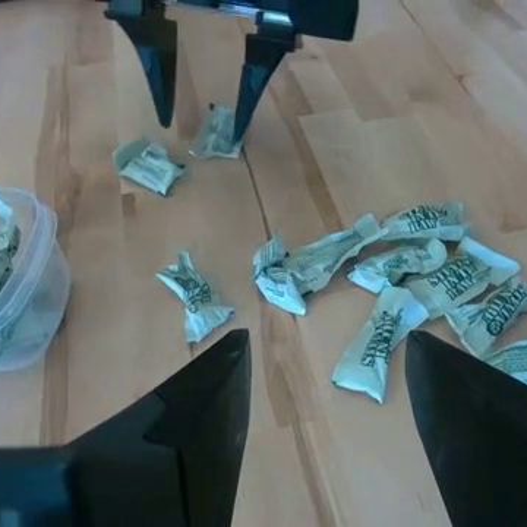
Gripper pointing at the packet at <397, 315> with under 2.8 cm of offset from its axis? No.
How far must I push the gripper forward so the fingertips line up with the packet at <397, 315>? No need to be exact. 12 cm.
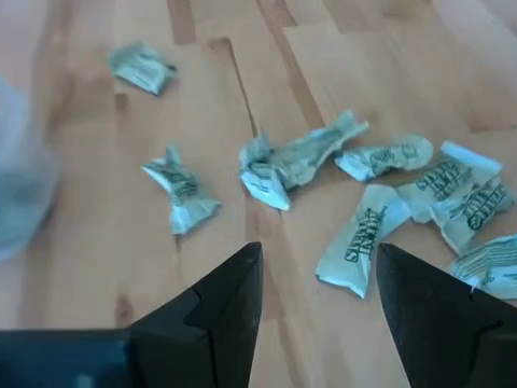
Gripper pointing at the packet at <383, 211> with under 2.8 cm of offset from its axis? No.
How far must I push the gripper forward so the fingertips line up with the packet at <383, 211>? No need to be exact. 7 cm.
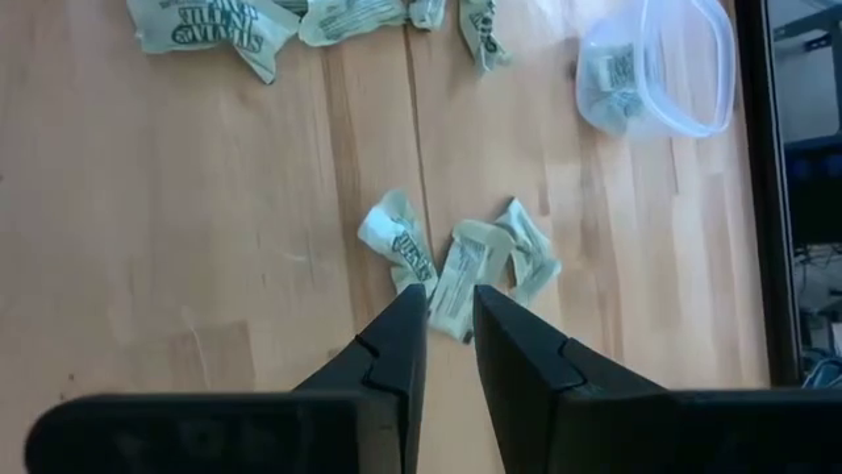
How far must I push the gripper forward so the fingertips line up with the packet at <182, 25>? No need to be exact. 7 cm.
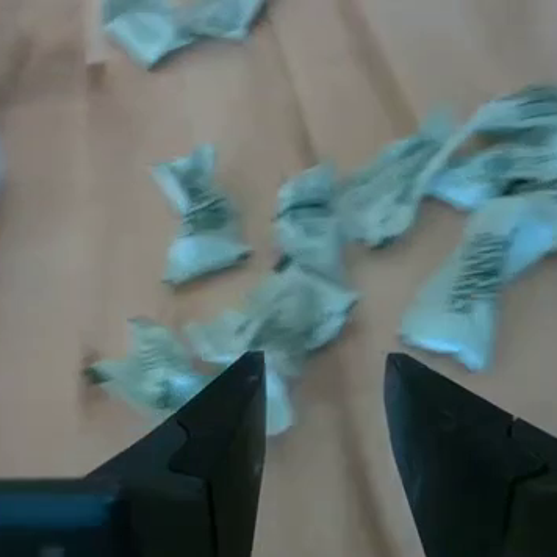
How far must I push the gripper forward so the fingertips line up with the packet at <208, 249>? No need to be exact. 6 cm.
